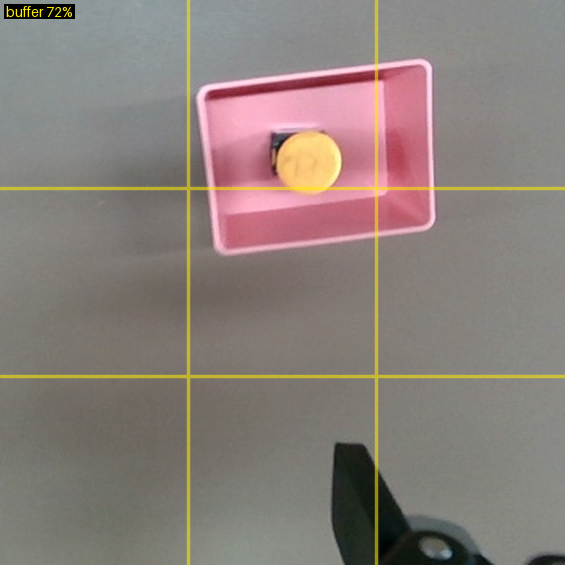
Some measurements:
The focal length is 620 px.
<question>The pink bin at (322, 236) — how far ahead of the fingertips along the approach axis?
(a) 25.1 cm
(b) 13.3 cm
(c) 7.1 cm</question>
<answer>(a) 25.1 cm</answer>
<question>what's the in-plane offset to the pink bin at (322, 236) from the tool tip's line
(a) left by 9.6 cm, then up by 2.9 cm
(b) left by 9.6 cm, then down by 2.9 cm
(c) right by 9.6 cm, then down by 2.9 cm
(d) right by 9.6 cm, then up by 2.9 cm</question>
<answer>(d) right by 9.6 cm, then up by 2.9 cm</answer>
